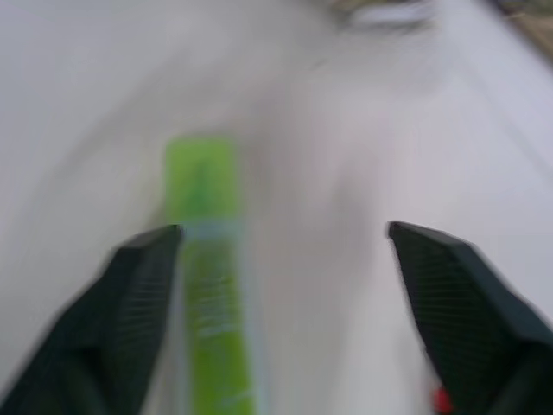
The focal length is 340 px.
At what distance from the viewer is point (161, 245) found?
0.082 m

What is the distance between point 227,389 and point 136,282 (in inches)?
2.12

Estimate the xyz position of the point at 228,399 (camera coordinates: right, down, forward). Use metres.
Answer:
(-0.013, 0.057, 0.100)

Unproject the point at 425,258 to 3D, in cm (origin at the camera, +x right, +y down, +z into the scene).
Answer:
(3.7, 1.3, 8.2)

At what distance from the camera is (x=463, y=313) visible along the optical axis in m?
0.068

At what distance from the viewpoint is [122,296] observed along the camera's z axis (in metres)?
0.063

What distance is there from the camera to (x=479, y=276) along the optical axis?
0.217 feet

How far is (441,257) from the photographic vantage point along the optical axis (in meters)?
0.075

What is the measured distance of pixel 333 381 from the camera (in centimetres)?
11.7

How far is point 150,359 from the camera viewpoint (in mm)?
72

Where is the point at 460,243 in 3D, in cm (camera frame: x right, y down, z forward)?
(4.1, 0.8, 7.4)

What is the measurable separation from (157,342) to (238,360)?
3.7 centimetres

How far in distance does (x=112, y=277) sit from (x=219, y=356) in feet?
0.168

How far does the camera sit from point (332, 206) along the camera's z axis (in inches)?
5.74

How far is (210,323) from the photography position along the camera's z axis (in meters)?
0.106
